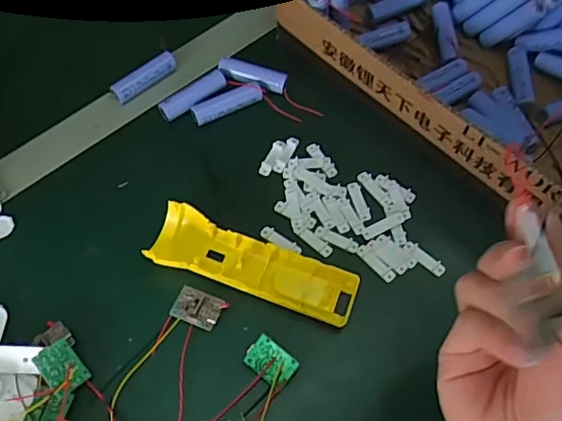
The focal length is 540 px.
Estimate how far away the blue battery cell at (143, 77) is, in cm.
50.8
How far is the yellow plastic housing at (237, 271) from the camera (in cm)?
42.4
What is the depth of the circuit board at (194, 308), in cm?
41.8
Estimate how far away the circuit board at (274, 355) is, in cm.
39.6
